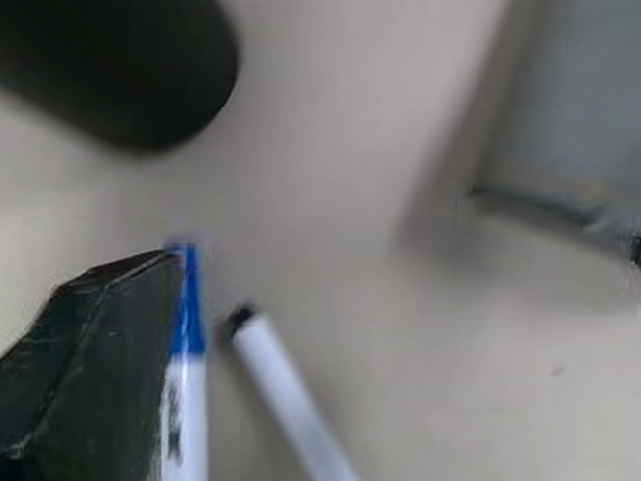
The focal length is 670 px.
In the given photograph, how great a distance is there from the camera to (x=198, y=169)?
19.8 cm

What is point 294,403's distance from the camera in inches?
6.93

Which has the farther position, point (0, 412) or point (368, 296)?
point (368, 296)

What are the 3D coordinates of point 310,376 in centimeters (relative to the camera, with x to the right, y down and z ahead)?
(-0.2, 3.5, 17.7)

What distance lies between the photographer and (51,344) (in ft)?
0.23

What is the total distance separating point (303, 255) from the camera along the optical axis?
0.19m

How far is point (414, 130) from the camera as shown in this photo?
187mm

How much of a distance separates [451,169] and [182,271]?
98 mm

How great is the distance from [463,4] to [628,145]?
6.5 centimetres

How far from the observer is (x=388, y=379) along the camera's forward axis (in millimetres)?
174

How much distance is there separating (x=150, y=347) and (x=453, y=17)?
0.462 ft

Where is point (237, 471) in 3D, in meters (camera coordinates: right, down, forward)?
(-0.021, 0.059, 0.177)

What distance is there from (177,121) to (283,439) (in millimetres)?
91

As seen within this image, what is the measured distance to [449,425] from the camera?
0.554ft

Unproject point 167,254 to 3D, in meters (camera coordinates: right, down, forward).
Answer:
(-0.023, 0.002, 0.102)

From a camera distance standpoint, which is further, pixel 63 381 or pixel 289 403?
pixel 289 403

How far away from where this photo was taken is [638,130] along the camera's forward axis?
0.515ft

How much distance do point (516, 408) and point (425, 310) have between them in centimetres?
3.3

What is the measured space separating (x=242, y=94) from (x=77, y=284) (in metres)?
0.13

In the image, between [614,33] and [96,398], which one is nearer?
[96,398]

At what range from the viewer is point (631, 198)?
15.4cm
